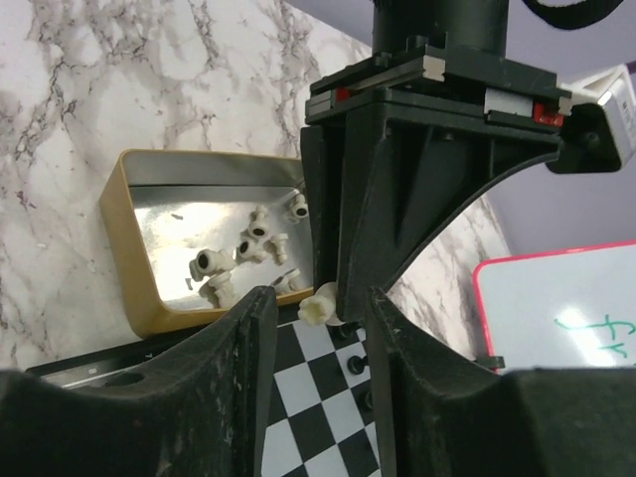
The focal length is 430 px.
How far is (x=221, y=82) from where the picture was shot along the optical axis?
1.436ft

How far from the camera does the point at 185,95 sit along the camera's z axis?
40.2 cm

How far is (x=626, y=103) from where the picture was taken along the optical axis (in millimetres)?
199

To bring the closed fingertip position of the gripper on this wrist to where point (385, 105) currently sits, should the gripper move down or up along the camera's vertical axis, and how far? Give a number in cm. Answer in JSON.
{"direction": "up", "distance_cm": 6.4}

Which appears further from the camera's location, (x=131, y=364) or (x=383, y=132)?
(x=131, y=364)

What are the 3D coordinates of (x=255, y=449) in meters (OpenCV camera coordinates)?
(-0.016, 0.054, 0.111)

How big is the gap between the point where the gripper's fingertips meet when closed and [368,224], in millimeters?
32

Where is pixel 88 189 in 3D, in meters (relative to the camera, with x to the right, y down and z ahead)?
(-0.160, -0.034, 0.307)

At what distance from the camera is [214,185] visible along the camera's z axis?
1.215 feet

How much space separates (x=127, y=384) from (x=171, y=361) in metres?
0.016

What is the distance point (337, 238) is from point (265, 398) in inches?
2.88

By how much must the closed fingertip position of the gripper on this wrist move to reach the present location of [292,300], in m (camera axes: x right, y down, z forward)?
(-0.020, 0.028, 0.185)

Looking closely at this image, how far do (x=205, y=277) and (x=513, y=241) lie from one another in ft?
1.755

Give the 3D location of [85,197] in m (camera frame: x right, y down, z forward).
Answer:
(-0.160, -0.028, 0.303)

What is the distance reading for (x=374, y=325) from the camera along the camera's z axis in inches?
4.47

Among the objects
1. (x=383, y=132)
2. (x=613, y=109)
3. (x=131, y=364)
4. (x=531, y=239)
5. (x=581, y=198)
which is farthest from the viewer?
(x=531, y=239)

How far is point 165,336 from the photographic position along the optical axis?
0.912 feet

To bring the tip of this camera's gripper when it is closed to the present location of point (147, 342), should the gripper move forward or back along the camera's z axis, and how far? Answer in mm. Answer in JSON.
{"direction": "forward", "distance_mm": 120}

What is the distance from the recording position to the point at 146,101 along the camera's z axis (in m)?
0.371

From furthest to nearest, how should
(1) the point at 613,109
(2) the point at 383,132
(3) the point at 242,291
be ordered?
(3) the point at 242,291 → (1) the point at 613,109 → (2) the point at 383,132

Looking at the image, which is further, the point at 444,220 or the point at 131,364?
the point at 131,364

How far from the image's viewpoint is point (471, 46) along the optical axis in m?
0.159

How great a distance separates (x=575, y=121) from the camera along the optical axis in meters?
0.205

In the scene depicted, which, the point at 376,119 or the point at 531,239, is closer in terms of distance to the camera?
the point at 376,119

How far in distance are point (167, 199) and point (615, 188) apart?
578 millimetres

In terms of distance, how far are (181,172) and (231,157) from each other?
0.039 meters

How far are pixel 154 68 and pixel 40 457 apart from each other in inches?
16.28
